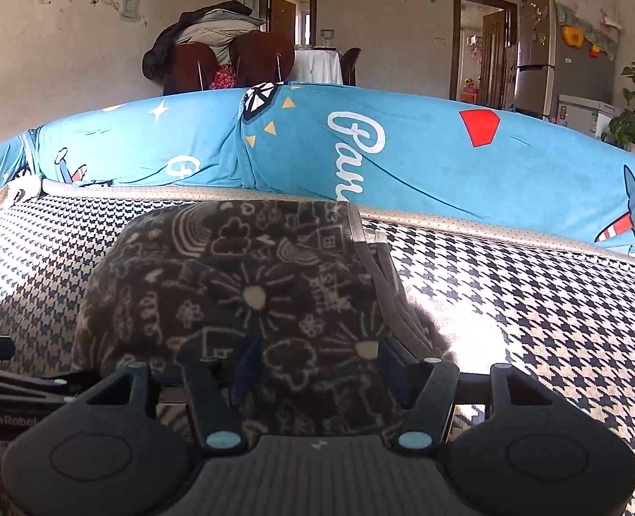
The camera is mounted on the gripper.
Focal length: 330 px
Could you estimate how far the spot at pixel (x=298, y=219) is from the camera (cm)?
approximately 26.5 cm

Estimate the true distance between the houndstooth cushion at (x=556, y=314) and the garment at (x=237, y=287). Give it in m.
approximately 0.296 m

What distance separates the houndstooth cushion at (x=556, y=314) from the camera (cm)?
approximately 25.8 cm

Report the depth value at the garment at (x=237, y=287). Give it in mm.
approximately 198 mm

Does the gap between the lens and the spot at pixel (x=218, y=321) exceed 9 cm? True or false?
true

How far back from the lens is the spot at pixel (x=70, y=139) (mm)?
approximately 571 mm

